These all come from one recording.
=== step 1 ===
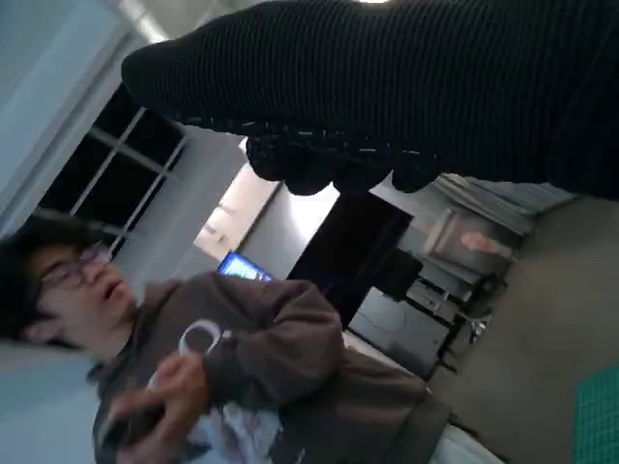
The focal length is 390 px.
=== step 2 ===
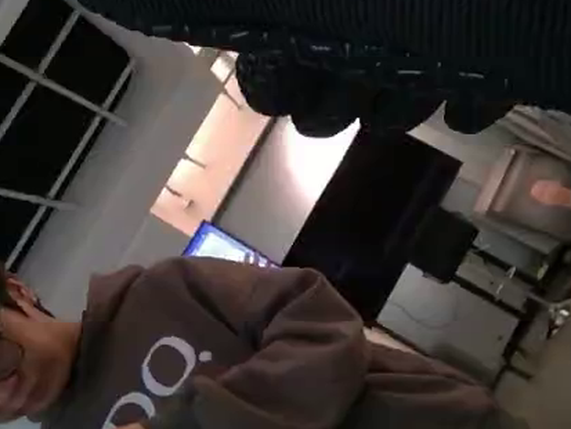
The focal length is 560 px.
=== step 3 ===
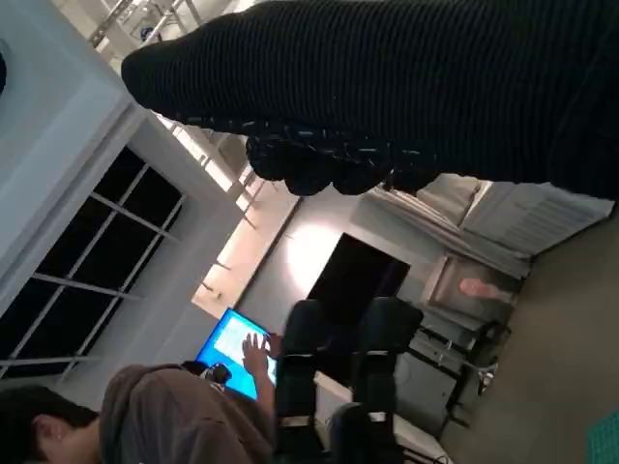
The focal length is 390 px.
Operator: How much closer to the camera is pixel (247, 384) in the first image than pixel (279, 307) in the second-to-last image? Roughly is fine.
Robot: 6 inches
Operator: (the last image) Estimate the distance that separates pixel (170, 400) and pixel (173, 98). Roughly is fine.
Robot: 23 inches
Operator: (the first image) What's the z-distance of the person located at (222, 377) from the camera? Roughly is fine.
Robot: 21 inches
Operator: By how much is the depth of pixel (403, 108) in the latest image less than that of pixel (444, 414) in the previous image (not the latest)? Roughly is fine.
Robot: 22 inches
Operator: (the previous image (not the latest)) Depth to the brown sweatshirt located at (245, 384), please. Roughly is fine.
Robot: 22 inches
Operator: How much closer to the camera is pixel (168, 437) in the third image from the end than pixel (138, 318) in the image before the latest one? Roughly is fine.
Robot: 12 inches
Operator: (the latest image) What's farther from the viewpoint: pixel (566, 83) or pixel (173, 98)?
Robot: pixel (173, 98)
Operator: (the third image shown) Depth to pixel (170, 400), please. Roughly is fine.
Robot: 23 inches
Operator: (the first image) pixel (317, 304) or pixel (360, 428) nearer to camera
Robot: pixel (360, 428)
